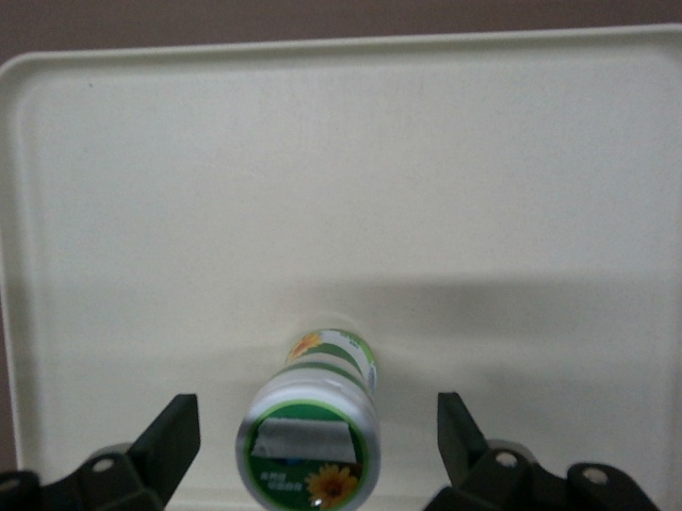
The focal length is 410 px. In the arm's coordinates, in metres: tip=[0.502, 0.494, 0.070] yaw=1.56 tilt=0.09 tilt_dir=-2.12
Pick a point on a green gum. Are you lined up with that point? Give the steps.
Green gum: pixel (312, 431)
Going straight down, the gripper lands at: (320, 396)
Error right in the image ≈ -0.001 m
Error up in the image ≈ -0.008 m
Image right, in the arm's axes = (cos(yaw), sin(yaw)) = (cos(1.56), sin(1.56)) = (0.011, 1.000)
Image up, in the arm's axes = (-sin(yaw), cos(yaw)) = (-1.000, 0.011)
Move = error right · image right + error up · image up = -0.001 · (0.011, 1.000) + (-0.008) · (-1.000, 0.011) = (0.008, -0.001) m
Target = tip + move = (0.502, 0.494) + (0.008, -0.001) = (0.510, 0.493) m
Length of the move = √(0.008² + (-0.001)²) = 0.008 m
Lined up (within 0.02 m)? 0.008 < 0.02, so yes
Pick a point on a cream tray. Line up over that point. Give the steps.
Cream tray: pixel (426, 180)
Going straight down, the gripper lands at: (320, 396)
Error right in the image ≈ 0.049 m
Error up in the image ≈ 0.087 m
Image right, in the arm's axes = (cos(yaw), sin(yaw)) = (cos(1.56), sin(1.56)) = (0.011, 1.000)
Image up, in the arm's axes = (-sin(yaw), cos(yaw)) = (-1.000, 0.011)
Move = error right · image right + error up · image up = 0.049 · (0.011, 1.000) + 0.087 · (-1.000, 0.011) = (-0.086, 0.050) m
Target = tip + move = (0.502, 0.494) + (-0.086, 0.050) = (0.416, 0.544) m
Length of the move = √((-0.086)² + 0.050²) = 0.099 m
Lined up before moving (within 0.02 m)? 0.099 ≥ 0.02, so no
